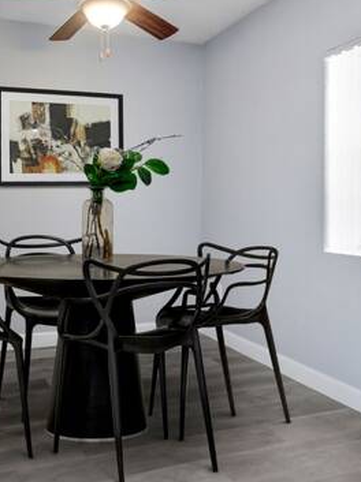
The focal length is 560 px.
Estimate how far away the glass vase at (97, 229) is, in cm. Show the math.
Endpoints: (97, 187), (97, 259)
Actual size ≈ 36.5 cm
Size in the image = 259 − 187 = 72 px
Depth = focal length × actual size / size in the image = 560 × 36.5 / 72 = 283.9 cm
